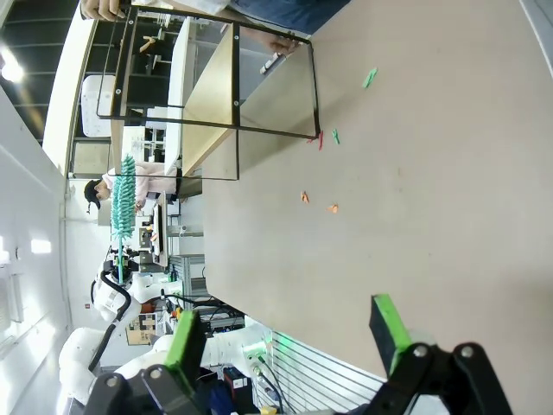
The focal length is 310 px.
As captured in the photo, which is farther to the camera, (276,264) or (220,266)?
(220,266)

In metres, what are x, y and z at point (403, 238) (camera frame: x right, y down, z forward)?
(0.158, 0.031, 0.369)

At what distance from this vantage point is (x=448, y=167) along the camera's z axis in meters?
0.308

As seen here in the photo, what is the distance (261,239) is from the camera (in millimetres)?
749

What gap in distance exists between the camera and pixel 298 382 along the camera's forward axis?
2.810 ft

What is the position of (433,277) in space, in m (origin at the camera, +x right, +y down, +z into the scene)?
(0.181, 0.073, 0.325)

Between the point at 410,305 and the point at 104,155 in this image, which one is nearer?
the point at 410,305

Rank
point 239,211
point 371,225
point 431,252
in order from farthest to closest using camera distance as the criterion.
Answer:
point 239,211, point 371,225, point 431,252

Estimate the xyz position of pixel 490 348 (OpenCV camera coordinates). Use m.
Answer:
(0.220, 0.139, 0.246)

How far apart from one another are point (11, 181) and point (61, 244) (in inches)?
85.96

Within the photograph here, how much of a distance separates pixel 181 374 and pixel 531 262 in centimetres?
29.6

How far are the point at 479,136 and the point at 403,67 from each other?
0.482 ft

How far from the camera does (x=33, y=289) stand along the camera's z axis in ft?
10.102

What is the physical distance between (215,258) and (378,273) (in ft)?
2.554

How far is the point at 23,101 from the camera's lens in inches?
130.39

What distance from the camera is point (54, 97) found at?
3640 millimetres

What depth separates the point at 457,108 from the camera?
28.9cm

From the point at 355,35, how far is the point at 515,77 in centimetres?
28.0

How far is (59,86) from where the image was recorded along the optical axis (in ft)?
11.915

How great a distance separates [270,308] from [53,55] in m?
5.045

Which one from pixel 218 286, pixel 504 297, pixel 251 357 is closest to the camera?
pixel 504 297

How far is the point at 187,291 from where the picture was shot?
2449mm

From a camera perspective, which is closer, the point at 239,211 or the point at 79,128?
the point at 239,211
